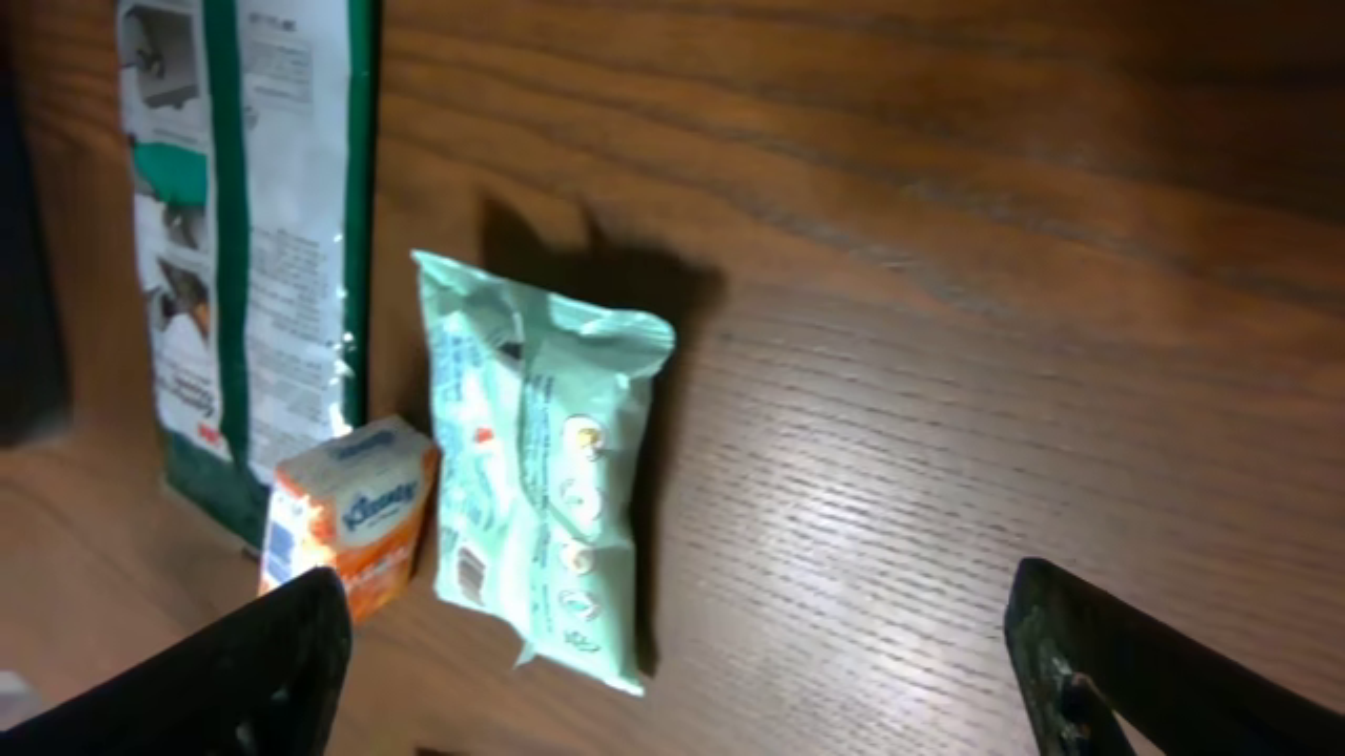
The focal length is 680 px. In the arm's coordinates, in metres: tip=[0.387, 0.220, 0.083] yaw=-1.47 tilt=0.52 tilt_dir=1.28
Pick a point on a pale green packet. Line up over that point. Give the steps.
Pale green packet: at (549, 360)
Going straight down, the gripper lands at: (838, 436)
Offset right in the image ≈ -0.066 m
Offset up in the image ≈ 0.019 m
Image right, in the arm's axes = (cos(yaw), sin(yaw)) = (cos(-1.47), sin(-1.47)) = (0.101, -0.995)
Image up, in the arm's axes = (-sin(yaw), cos(yaw)) = (0.995, 0.101)
Move = offset right × image right + offset up × image up = -0.066 × (0.101, -0.995) + 0.019 × (0.995, 0.101) = (0.012, 0.068) m
New position = tip + move = (0.387, 0.220) + (0.012, 0.068) = (0.399, 0.288) m
Length of the move = √(0.012² + 0.068²) = 0.069 m
Lined up to begin with (within 0.02 m)? 0.069 ≥ 0.02, so no
